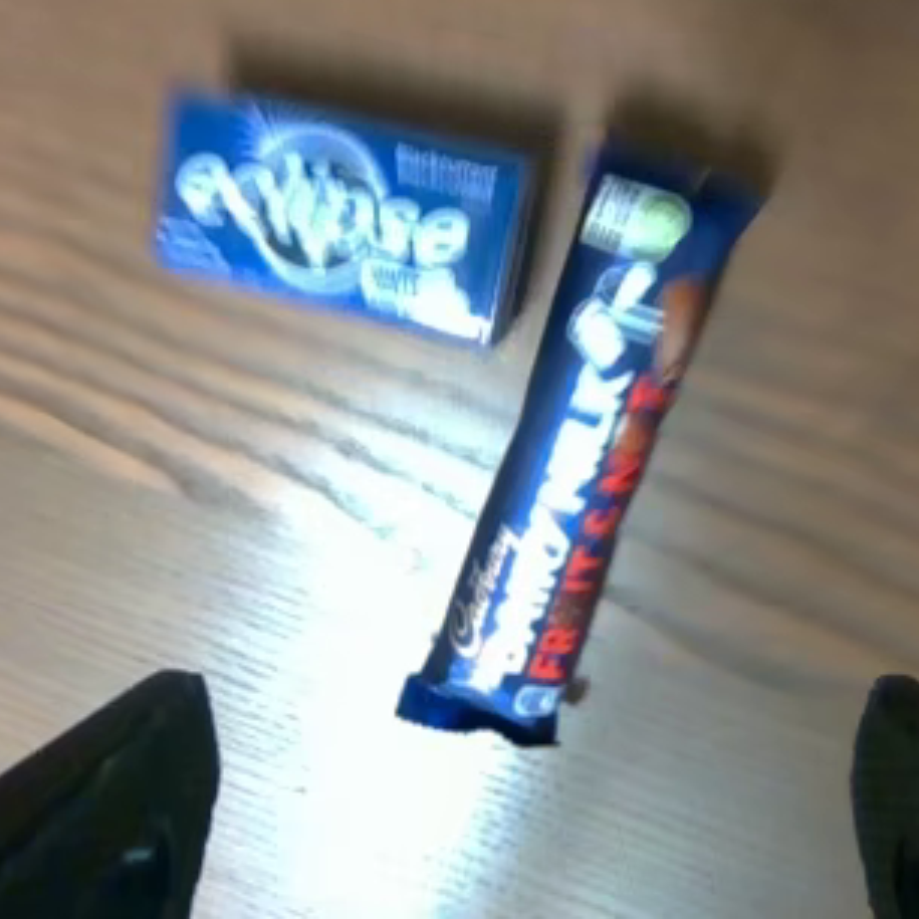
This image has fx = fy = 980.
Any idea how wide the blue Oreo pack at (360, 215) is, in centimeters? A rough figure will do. 4 centimeters
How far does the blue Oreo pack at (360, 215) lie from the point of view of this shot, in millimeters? 196 millimeters
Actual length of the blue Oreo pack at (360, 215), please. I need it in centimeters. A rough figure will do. 8 centimeters
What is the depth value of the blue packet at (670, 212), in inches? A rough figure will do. 8 inches
